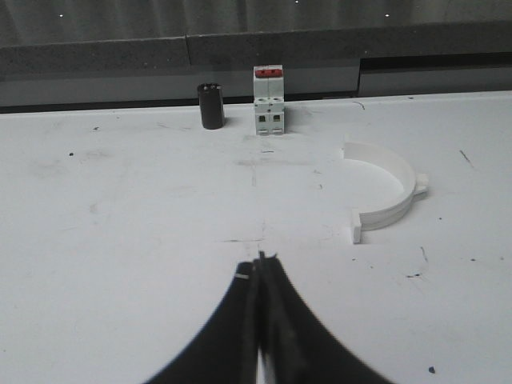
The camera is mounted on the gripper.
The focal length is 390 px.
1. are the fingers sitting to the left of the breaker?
yes
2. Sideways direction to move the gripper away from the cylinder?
right
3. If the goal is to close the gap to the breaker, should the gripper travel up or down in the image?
up
